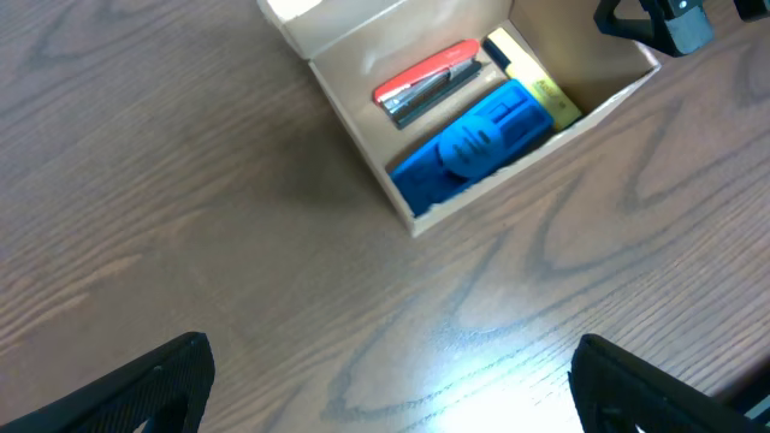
1. In which horizontal direction in the image should the gripper be moved to line up with the box at (581, 60)?
right
2. Can you confirm whether the blue magnetic whiteboard duster is to the right of the gripper?
yes
3. Should the gripper be moved down or up in the picture so that it moves toward the box at (581, 60)?
up
